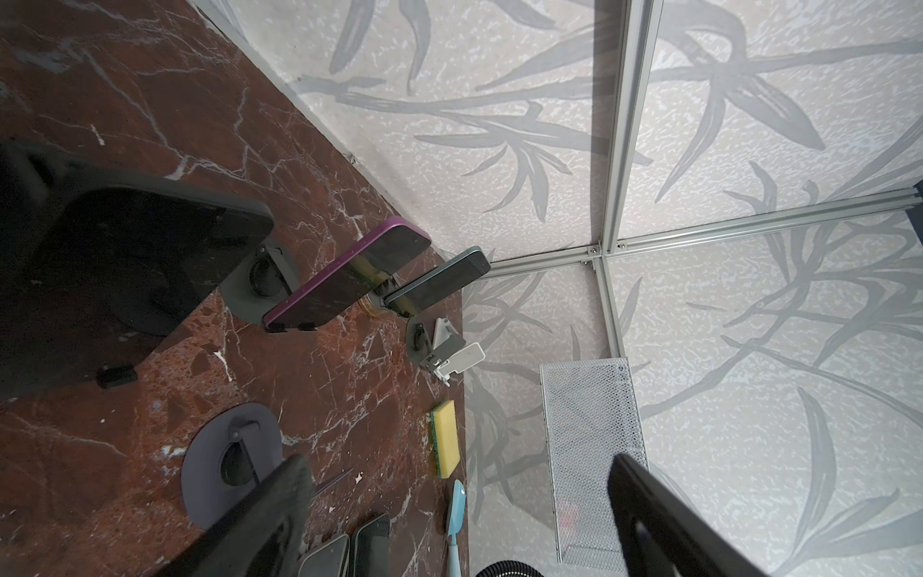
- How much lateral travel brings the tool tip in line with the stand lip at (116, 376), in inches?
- 8in to the left.
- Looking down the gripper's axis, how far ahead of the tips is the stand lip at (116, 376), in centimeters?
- ~9cm.
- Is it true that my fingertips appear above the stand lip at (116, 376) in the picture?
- No.
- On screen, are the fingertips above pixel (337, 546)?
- Yes.
